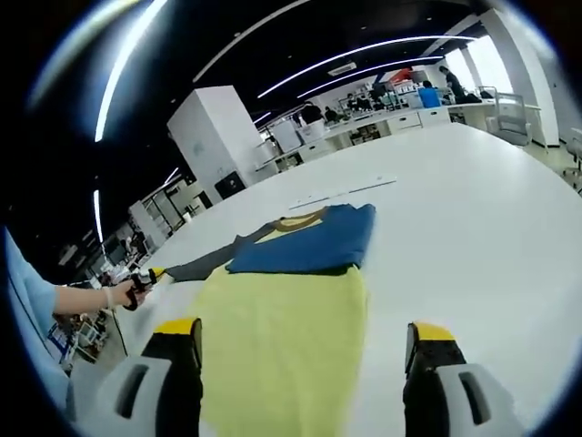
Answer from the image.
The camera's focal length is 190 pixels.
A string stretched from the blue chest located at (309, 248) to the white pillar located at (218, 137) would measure 2803 mm.
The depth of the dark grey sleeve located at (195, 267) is 503 mm.
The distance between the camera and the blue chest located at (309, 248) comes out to 310 mm.
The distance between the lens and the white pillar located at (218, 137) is 2388 mm.
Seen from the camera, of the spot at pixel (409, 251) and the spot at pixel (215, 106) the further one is the spot at pixel (215, 106).
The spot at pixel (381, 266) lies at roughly 218 mm from the camera.
